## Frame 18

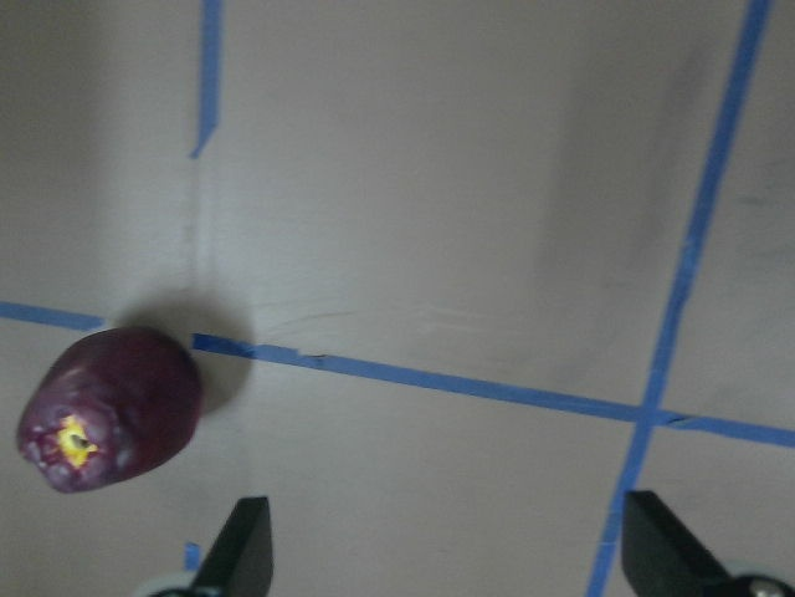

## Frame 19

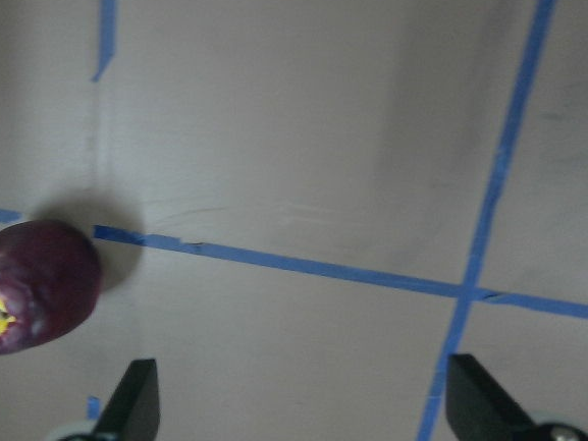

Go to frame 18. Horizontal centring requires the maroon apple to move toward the right.
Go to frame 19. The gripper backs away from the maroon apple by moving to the right.
